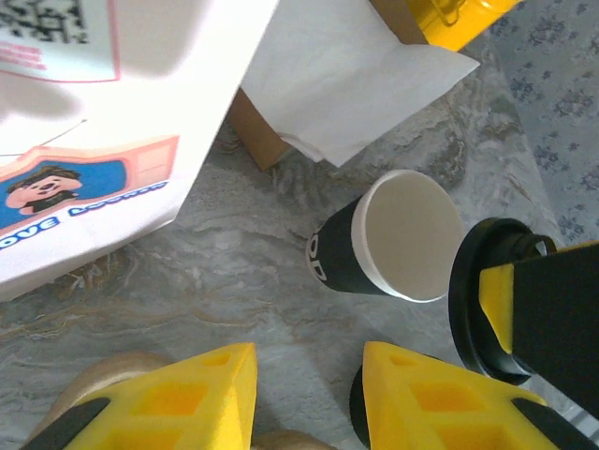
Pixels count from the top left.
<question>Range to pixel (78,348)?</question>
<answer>241 mm.</answer>
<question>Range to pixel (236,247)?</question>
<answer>301 mm.</answer>
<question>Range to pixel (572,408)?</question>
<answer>436 mm.</answer>
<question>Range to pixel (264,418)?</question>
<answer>282 mm.</answer>
